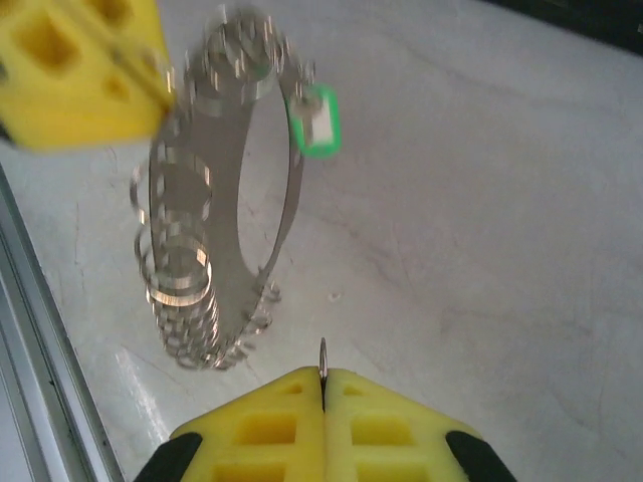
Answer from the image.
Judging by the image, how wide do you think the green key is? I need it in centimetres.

1.7

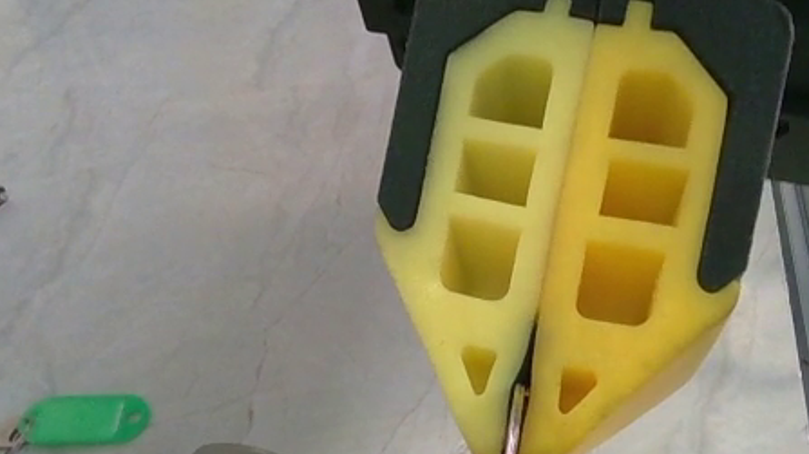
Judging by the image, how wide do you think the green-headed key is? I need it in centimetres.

2.2

